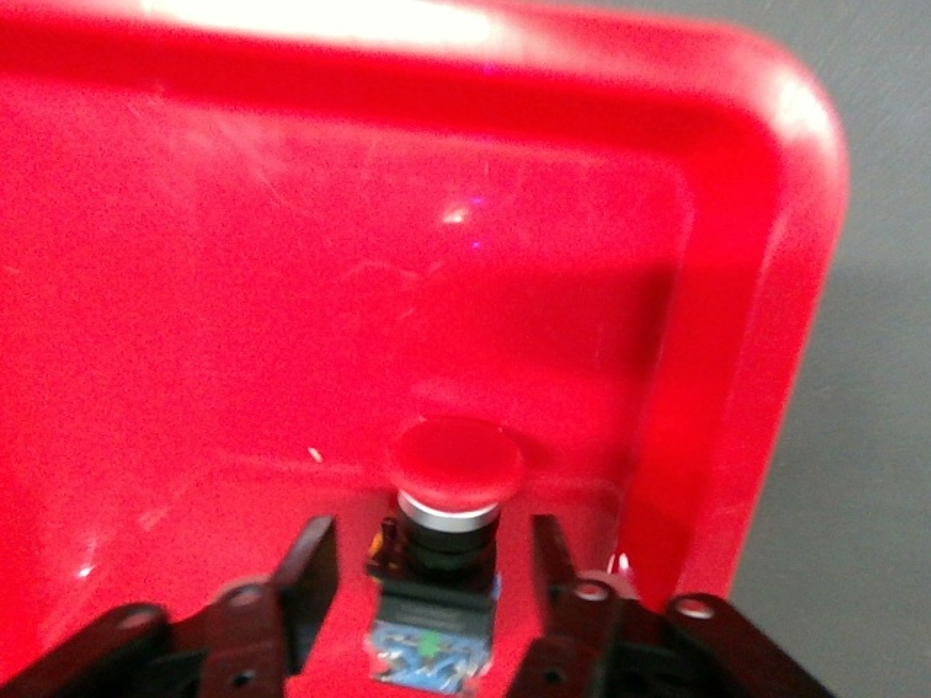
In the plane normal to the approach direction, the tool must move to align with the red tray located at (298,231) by four centimetres to the left and ten centimetres up.
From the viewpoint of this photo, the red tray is fifteen centimetres away.
